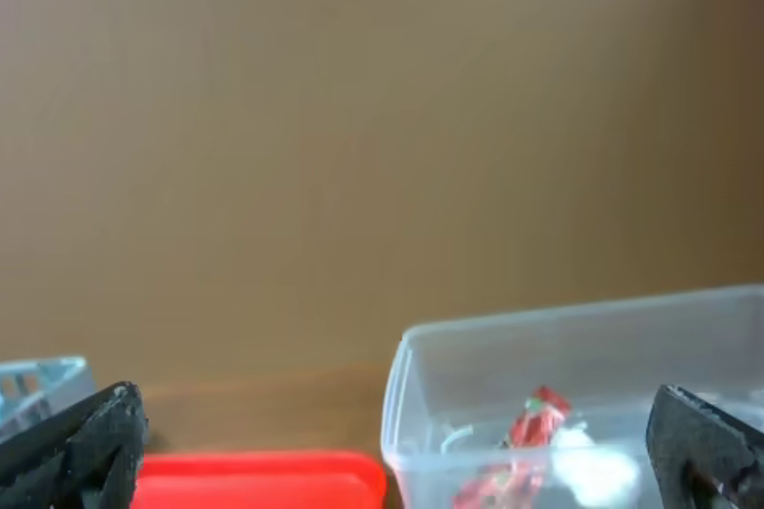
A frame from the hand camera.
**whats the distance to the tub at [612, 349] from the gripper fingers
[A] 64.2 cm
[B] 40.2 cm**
[B]

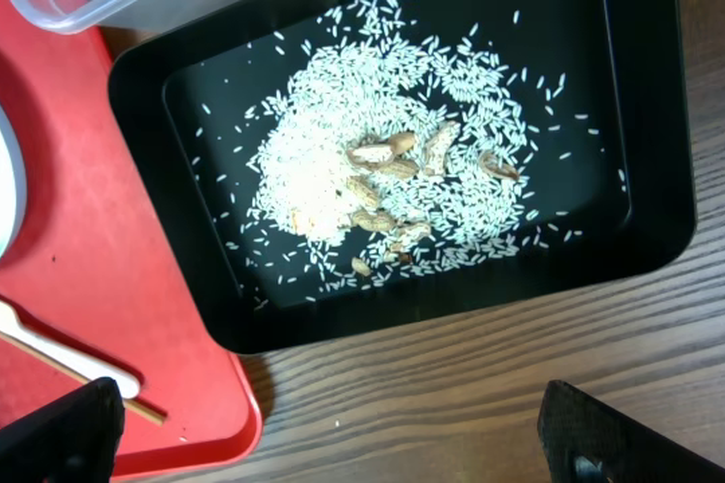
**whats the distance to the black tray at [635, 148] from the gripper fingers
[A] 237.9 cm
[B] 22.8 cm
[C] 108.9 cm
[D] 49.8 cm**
[B]

